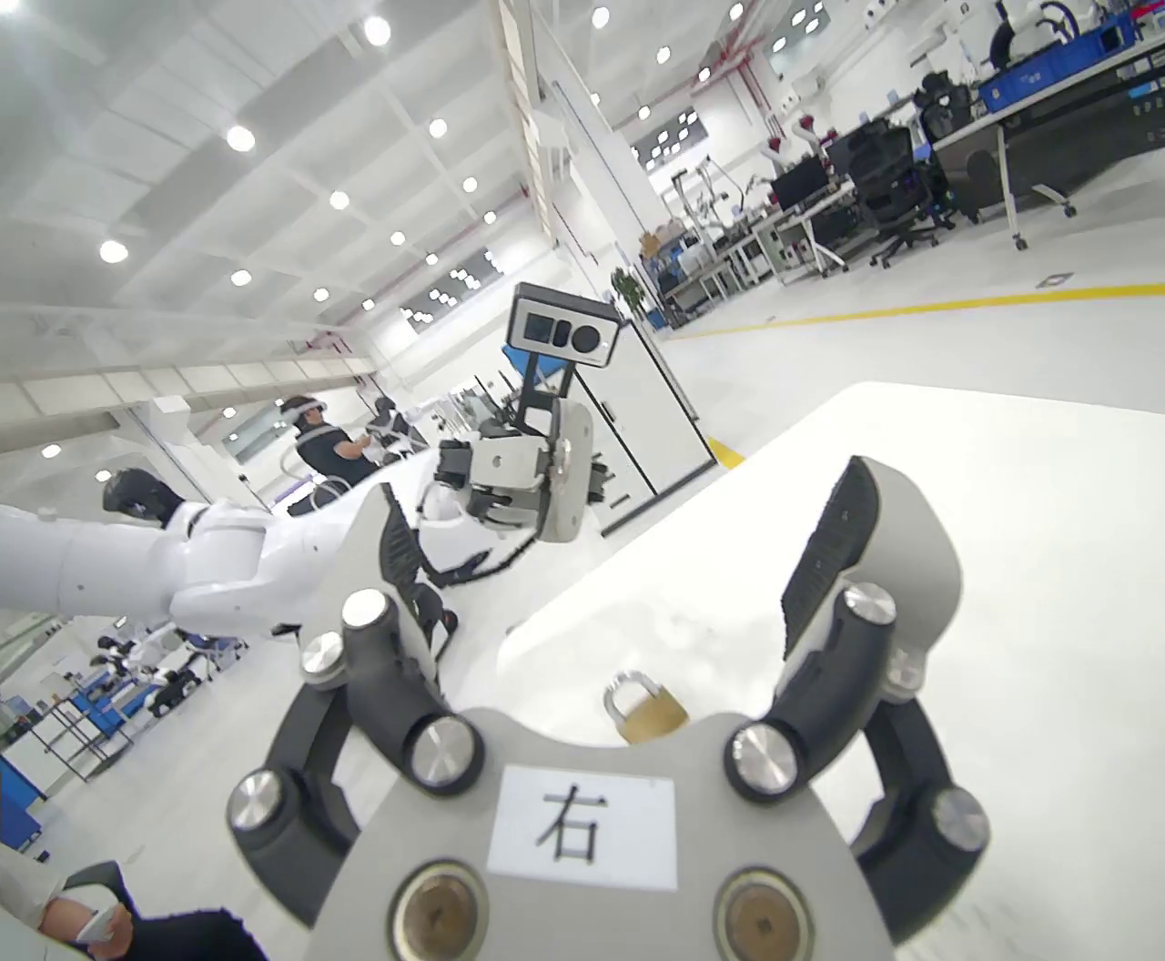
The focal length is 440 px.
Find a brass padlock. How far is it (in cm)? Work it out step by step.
Pixel: (657, 715)
Edges: (616, 728), (664, 687)
Size in the image = √((664 - 616)² + (728 - 687)²) = 63 px
Physical size ≈ 4.5 cm
Depth = focal length × physical size / size in the image = 440 × 4.5 / 63 = 31.4 cm
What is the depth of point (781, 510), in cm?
44.2
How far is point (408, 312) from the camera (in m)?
6.21
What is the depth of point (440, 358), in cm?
598.3
